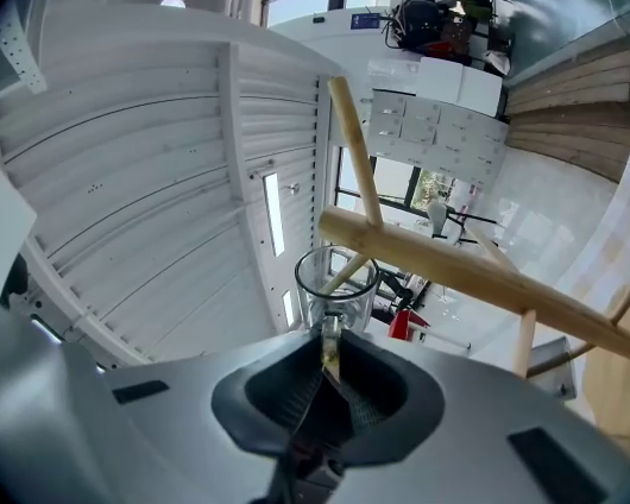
Checking: how far is the surface at (328, 138) from my camera right now? Roughly is fine. Answer in a sentence.
I'd estimate 2.9 m.
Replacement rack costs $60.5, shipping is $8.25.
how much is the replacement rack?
$60.5
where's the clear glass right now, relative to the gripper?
The clear glass is at the gripper's jaws, next to the wooden rack.
Quick one: depth of the surface at (403, 104)? Roughly is fine. Tell me briefly.
1.7 m from the camera.
dist the surface at (310, 150) to the wooden mug tree at (476, 275)? Roughly is fine. Answer in a sentence.
That's roughly 3.4 m.
how far between the surface at (328, 138) and the surface at (213, 153)
Roughly is fine. Tell me briefly.
Somewhere around 2.1 m.
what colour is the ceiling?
White
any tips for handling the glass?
Grip gently, avoid knocking the wood
